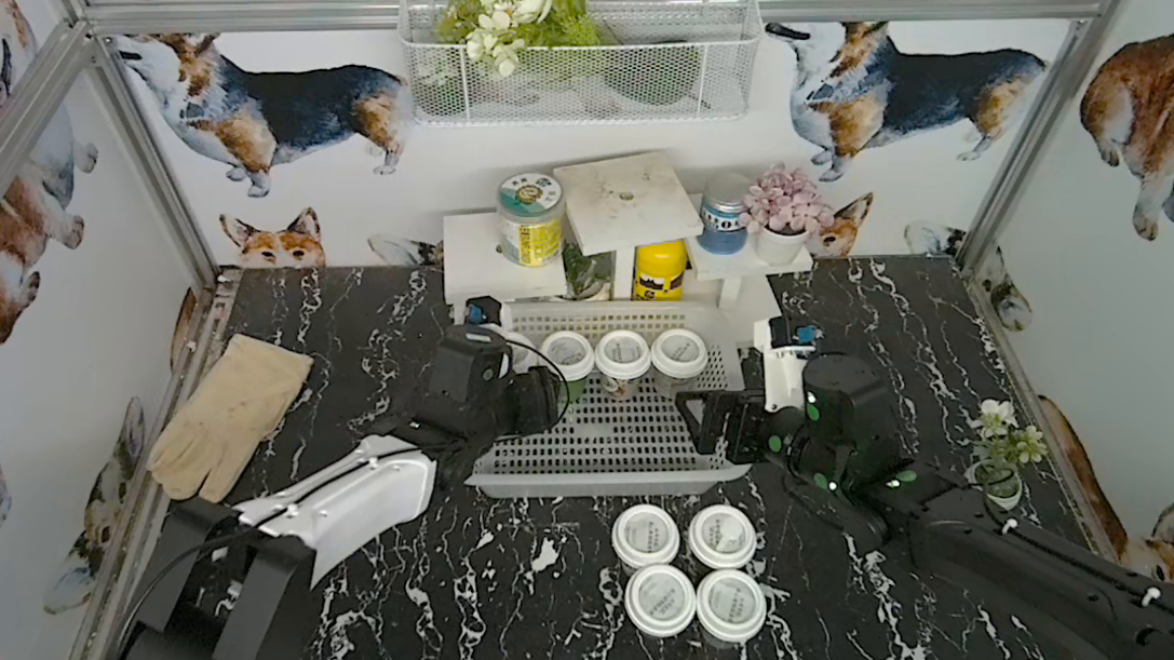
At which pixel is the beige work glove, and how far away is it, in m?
(247, 396), 1.085 m
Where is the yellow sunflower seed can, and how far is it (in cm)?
(532, 202), 96.7 cm
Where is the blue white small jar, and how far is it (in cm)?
(724, 232), 100.0 cm
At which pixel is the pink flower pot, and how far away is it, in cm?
(782, 210), 94.2 cm
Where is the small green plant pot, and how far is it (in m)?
(588, 274), 1.119 m
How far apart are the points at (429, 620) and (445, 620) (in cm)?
1.8
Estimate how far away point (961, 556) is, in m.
0.58
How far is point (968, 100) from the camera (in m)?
1.08
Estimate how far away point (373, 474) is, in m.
0.60
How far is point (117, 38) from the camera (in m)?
0.97
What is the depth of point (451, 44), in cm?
85.6
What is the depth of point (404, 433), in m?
0.68
